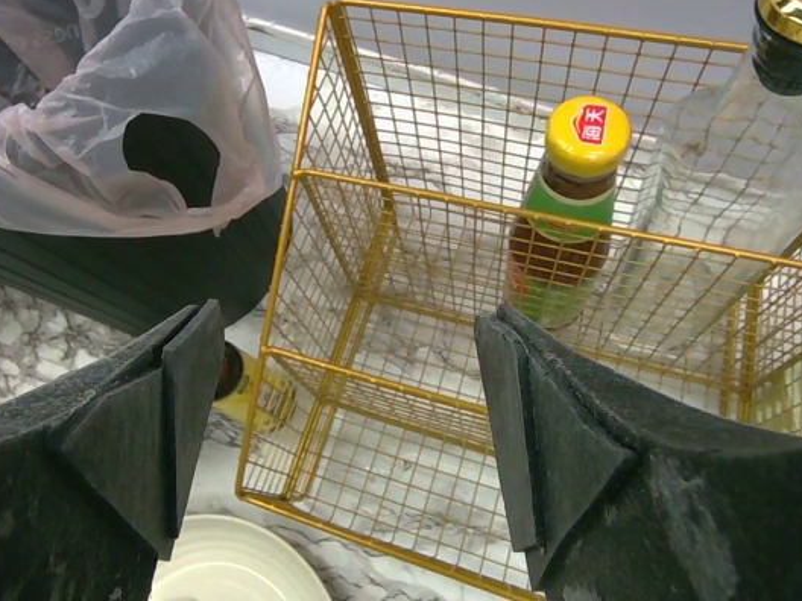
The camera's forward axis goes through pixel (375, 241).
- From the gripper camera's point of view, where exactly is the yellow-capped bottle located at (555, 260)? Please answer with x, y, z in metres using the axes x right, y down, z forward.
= (0.089, 0.009, 0.293)
